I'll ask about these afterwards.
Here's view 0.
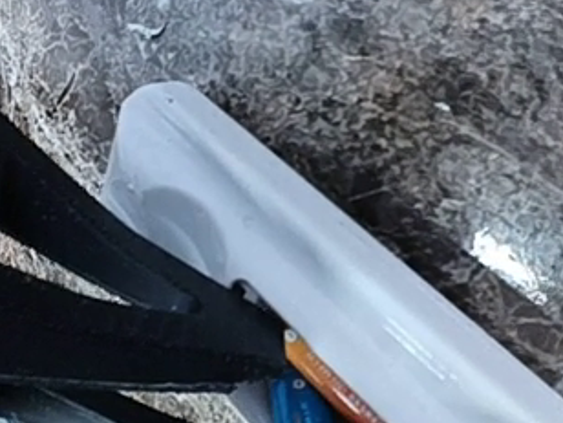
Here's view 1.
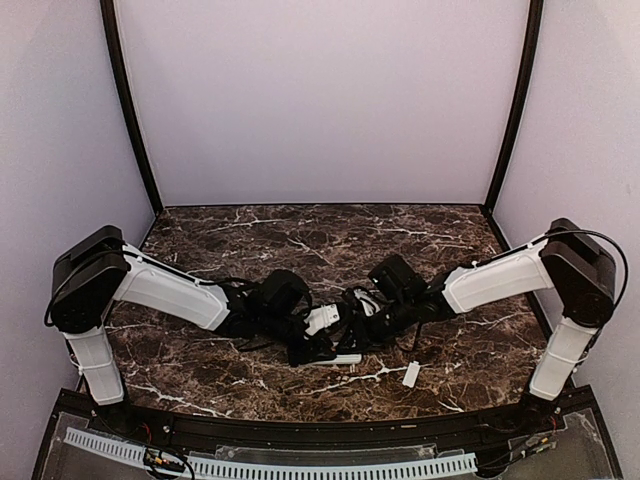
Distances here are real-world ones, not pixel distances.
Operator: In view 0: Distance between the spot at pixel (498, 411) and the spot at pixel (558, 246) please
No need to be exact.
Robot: Approximately 3cm.
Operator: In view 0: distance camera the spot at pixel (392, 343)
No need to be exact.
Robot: I'd say 9cm.
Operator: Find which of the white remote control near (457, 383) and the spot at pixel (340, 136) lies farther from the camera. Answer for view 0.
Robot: It would be the spot at pixel (340, 136).
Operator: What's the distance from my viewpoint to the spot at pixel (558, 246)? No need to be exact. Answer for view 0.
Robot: The spot at pixel (558, 246) sits about 9cm away.
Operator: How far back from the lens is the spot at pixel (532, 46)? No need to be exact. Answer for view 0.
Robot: Approximately 9cm.
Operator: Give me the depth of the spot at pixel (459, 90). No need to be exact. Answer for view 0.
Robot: Estimated at 10cm.
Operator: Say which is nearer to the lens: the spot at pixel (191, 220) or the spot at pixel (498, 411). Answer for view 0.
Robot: Closer: the spot at pixel (498, 411)
